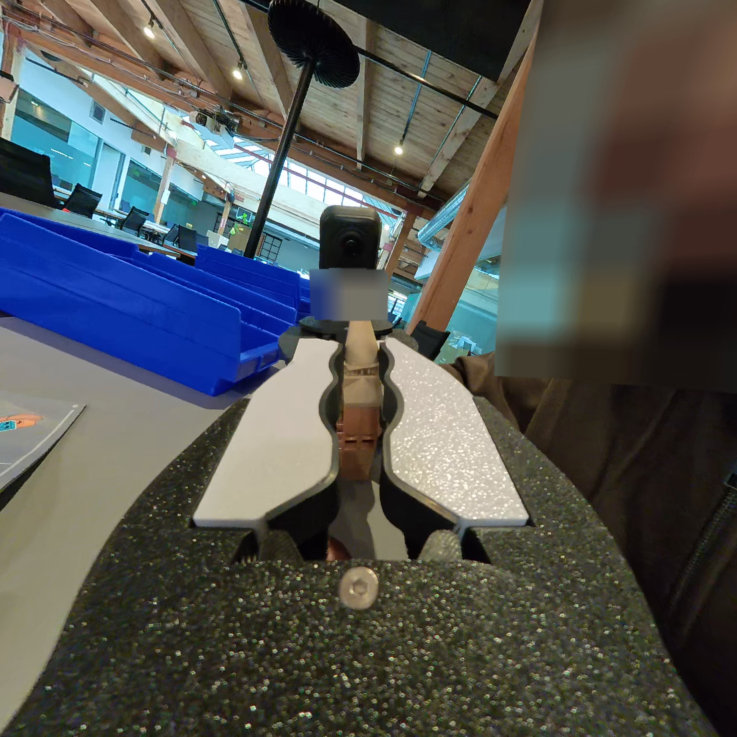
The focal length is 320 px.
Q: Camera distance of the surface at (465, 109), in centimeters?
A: 343.9
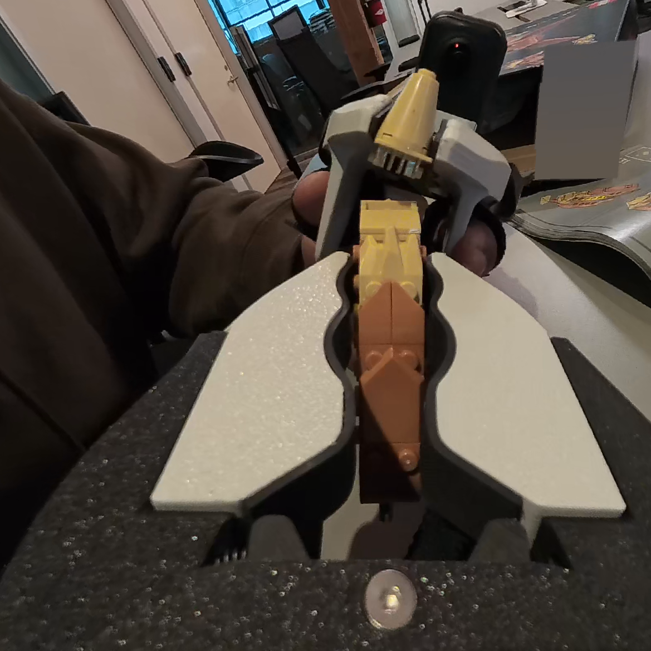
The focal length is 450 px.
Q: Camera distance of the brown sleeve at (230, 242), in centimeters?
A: 32.5
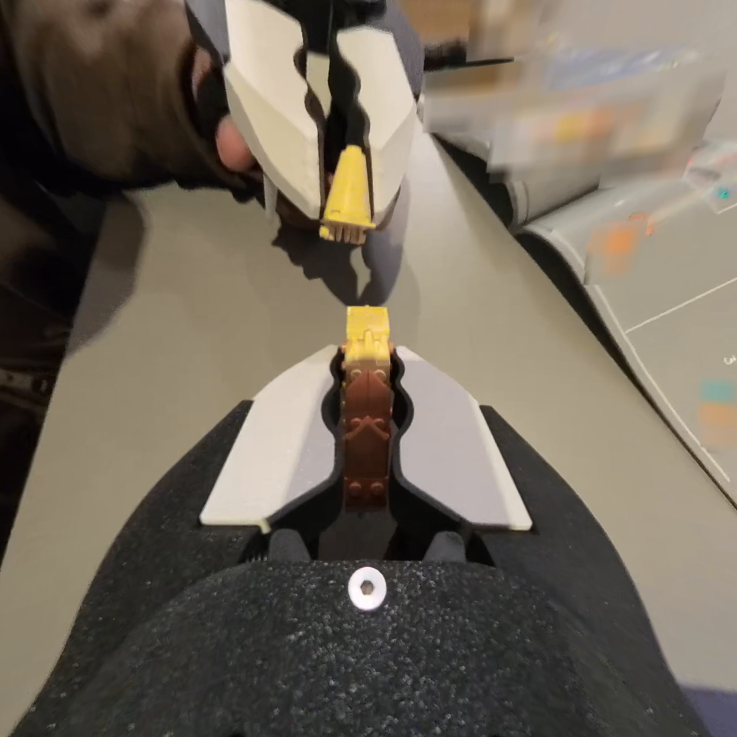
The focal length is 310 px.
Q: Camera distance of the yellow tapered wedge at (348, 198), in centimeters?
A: 9.9
